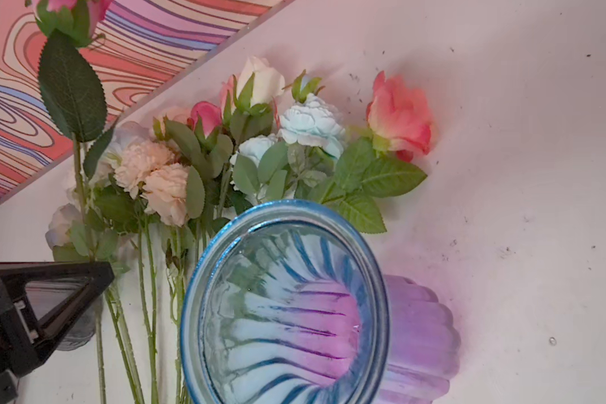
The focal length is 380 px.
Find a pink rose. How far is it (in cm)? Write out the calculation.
Pixel: (398, 112)
Edges: (367, 107), (433, 125)
Size in the image = √((433 − 367)² + (125 − 107)²) = 68 px
Real size ≈ 6.2 cm
Depth = focal length × real size ÷ size in the image = 380 × 6.2 ÷ 68 = 34.6 cm
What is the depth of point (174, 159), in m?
0.48
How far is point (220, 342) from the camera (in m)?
0.18
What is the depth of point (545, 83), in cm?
32.5
